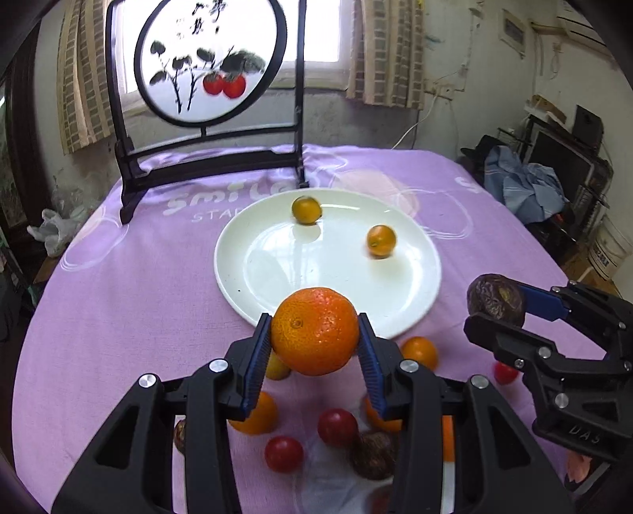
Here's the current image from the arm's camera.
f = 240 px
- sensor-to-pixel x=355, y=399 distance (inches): 7
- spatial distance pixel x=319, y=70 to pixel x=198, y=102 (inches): 29
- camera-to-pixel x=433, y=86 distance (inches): 33
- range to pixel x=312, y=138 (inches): 39
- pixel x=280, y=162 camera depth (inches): 17
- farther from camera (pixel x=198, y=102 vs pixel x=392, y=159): pixel x=392, y=159
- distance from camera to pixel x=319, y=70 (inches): 31
